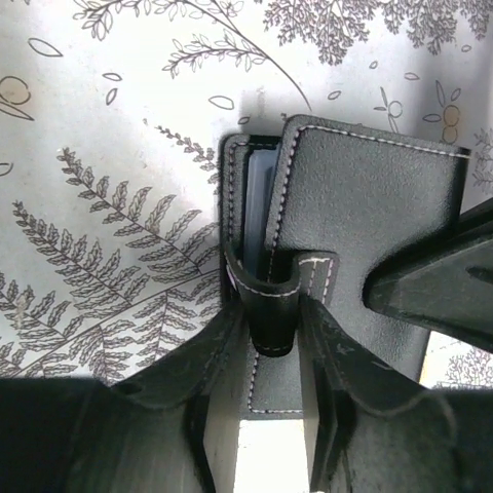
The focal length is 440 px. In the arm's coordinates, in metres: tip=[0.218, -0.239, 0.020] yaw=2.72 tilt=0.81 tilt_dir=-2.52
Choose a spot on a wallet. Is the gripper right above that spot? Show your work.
Wallet: pixel (365, 192)
Spot straight below the gripper: (275, 306)
Gap right in the image ≈ 0.027 m
Gap up in the image ≈ 0.038 m
Image right, in the arm's axes = (cos(yaw), sin(yaw)) = (cos(2.72), sin(2.72)) = (-0.912, 0.409)
Image up, in the arm's axes = (-sin(yaw), cos(yaw)) = (-0.409, -0.912)
Move = gap right · image right + gap up · image up = 0.027 · (-0.912, 0.409) + 0.038 · (-0.409, -0.912) = (-0.040, -0.024) m
New position = tip + move = (0.218, -0.239) + (-0.040, -0.024) = (0.178, -0.263) m
Distance to move = √((-0.040)² + (-0.024)²) = 0.047 m
Lined up (within 0.02 m)? 0.047 ≥ 0.02, so no
